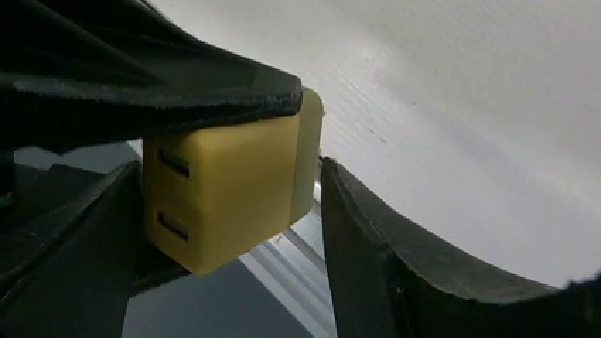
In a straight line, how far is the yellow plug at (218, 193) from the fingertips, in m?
Close to 0.019 m.
